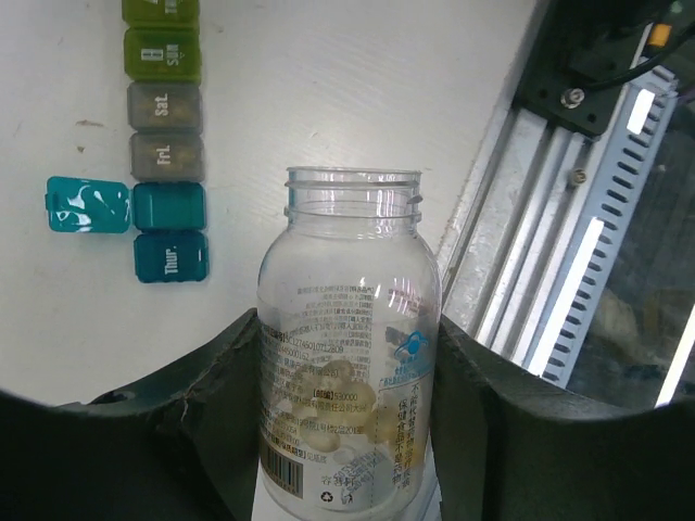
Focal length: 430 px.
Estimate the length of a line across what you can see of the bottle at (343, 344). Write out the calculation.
Physical span ≈ 4.5 cm
Opposite edges: (262, 344), (434, 344)
Span in pixels = 434 - 262 = 172 px
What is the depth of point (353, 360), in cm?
9.9
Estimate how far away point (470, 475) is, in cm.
8.6
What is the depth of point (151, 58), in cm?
23.6
